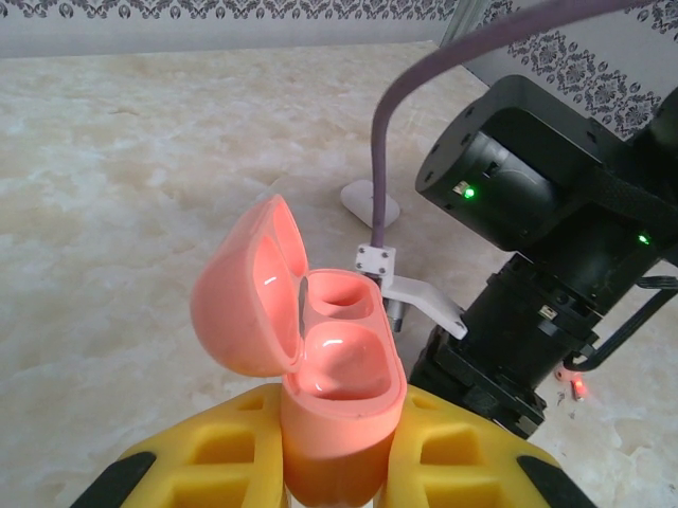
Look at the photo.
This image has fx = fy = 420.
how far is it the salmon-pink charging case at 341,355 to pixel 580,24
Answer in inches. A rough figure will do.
31 in

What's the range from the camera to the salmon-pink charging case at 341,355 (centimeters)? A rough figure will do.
8 cm

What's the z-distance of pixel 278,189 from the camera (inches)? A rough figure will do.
17 in

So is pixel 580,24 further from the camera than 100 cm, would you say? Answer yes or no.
no

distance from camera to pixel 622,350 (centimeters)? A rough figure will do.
41 cm

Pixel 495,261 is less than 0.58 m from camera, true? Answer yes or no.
yes

